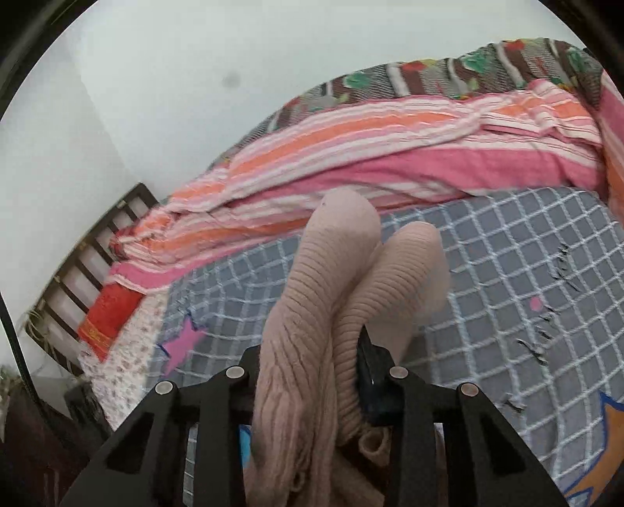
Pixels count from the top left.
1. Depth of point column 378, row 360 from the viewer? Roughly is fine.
Approximately 8 cm.
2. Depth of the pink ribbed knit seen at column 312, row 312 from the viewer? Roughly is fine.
Approximately 9 cm.
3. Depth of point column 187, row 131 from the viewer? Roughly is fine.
Approximately 77 cm.
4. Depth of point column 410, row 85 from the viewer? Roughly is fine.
Approximately 36 cm.
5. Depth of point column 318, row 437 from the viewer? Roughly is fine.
Approximately 7 cm.
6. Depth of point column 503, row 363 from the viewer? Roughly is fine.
Approximately 18 cm.
